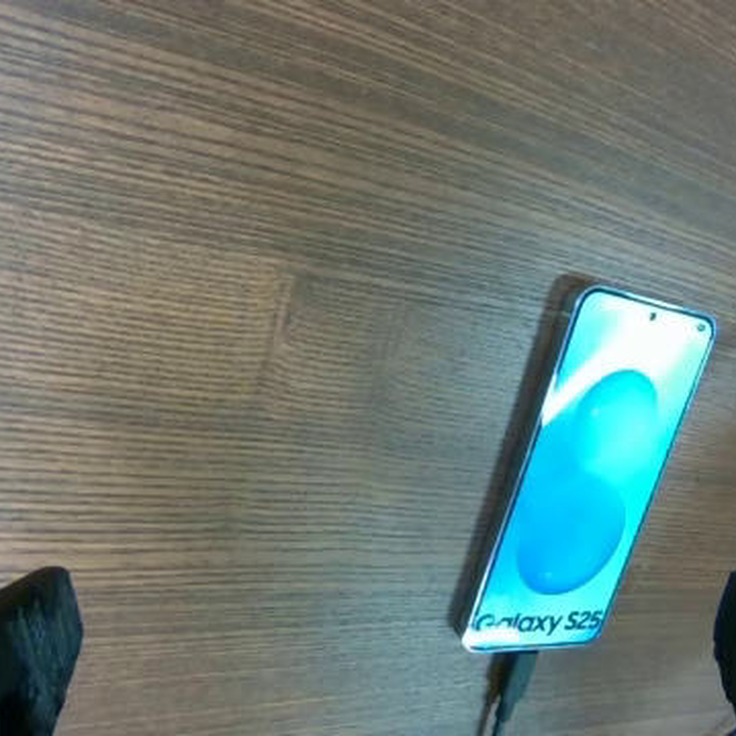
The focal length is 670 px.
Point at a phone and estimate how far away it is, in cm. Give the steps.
Position in the image: (638, 340)
Edges: (516, 650), (652, 301)
Apparent size = sqrt((652 - 516)^2 + (650 - 301)^2) = 375 px
Real size: about 14.4 cm
Distance = focal length * real size / apparent size = 670 * 14.4 / 375 = 25.7 cm
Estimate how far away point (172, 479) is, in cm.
18.8
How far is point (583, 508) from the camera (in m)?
0.250
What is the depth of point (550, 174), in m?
0.209
